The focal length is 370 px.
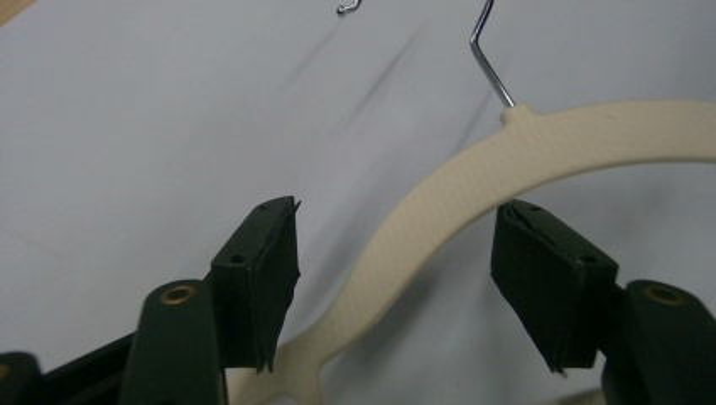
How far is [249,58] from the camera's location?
0.589 feet

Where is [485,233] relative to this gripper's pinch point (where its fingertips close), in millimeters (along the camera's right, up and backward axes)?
(37, -4, -20)

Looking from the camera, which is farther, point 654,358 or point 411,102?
point 411,102

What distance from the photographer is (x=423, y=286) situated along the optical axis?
5.05 inches

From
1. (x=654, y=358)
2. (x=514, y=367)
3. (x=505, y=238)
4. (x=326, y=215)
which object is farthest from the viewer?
(x=326, y=215)

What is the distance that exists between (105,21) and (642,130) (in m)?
0.25

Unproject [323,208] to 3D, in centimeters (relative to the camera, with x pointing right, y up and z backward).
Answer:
(-1.4, -0.2, -14.3)

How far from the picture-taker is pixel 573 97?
15.7cm

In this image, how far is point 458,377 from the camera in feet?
0.38

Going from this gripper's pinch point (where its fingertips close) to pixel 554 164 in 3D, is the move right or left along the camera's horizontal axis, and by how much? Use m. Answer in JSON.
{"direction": "right", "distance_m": 0.030}

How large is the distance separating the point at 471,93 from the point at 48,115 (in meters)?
0.20

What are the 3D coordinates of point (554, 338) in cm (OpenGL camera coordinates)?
(4.0, -2.8, -7.5)

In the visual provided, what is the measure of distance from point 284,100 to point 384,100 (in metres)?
0.04

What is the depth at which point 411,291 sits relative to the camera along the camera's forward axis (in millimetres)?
128

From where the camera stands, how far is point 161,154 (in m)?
0.16

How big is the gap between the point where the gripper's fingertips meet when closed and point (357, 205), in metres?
0.03

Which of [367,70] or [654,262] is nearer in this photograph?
[654,262]

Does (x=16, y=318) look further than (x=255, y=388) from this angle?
Yes

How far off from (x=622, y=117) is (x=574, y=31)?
12.2 centimetres

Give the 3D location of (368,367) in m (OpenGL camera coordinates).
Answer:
(0.003, -0.053, -0.118)

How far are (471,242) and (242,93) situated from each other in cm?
12.1

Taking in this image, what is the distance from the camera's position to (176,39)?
0.19m

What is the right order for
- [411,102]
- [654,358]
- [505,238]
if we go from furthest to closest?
[411,102] → [505,238] → [654,358]

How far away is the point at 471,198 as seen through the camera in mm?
77

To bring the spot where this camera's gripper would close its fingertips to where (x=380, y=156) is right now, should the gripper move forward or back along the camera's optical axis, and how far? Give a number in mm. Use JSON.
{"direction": "forward", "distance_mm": 38}

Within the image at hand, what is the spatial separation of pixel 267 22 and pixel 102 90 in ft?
0.29

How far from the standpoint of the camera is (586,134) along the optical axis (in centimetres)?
7.7
